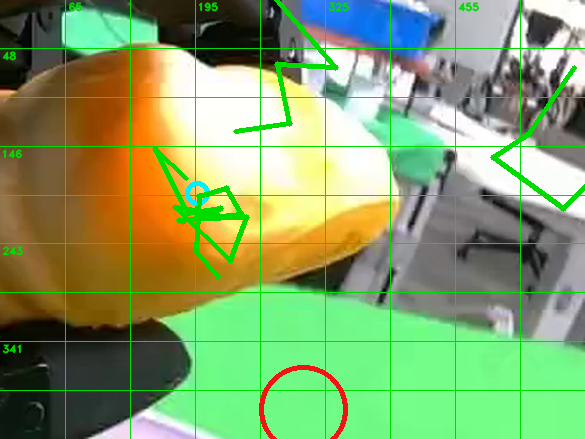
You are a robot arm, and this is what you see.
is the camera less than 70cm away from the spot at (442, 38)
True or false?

false

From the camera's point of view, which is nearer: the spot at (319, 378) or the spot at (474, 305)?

the spot at (319, 378)

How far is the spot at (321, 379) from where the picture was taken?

42.1cm

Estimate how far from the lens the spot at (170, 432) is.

28.7cm

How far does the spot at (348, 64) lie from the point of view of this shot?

107.2cm

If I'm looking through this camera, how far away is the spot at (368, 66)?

107.5cm

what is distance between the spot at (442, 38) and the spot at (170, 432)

127.5cm

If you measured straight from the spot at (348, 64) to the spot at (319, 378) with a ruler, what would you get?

73.2cm

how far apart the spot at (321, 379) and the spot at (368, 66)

73.8cm

